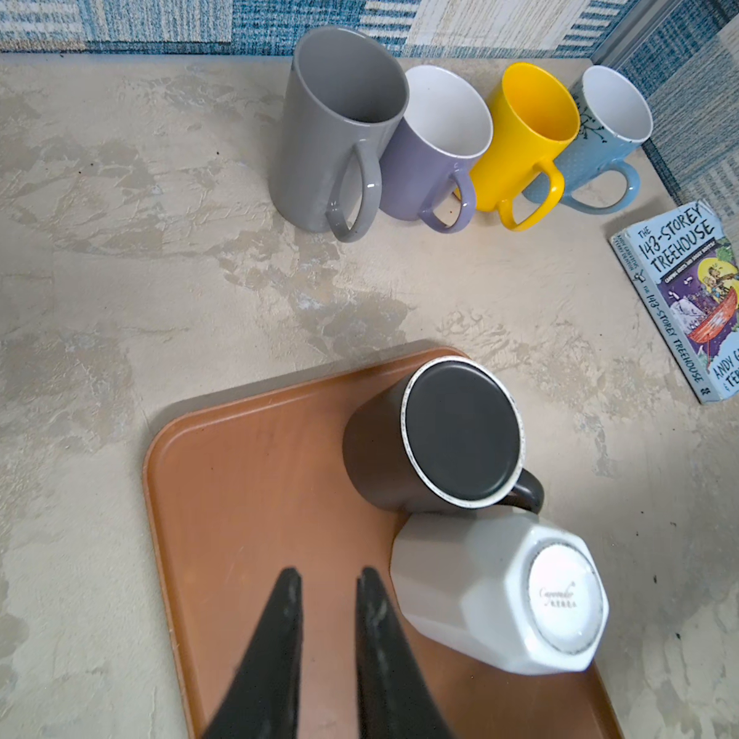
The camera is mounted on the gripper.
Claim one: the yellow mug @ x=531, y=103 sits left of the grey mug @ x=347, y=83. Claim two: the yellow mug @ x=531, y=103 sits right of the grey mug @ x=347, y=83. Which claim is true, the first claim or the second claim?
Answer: the second claim
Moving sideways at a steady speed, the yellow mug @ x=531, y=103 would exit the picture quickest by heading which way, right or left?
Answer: right
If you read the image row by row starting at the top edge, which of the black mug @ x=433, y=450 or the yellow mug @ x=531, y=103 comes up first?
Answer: the yellow mug
